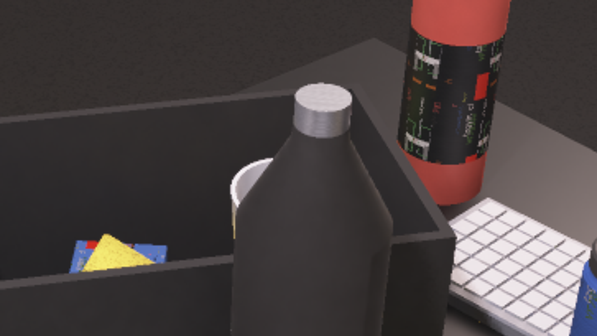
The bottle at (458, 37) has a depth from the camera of 47.7 in.
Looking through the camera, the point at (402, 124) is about 50.6 in away.
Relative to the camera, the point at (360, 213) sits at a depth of 32.2 in.
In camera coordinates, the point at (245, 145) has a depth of 43.6 in.
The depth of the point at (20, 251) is 43.3 in.
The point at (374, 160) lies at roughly 42.2 in from the camera.
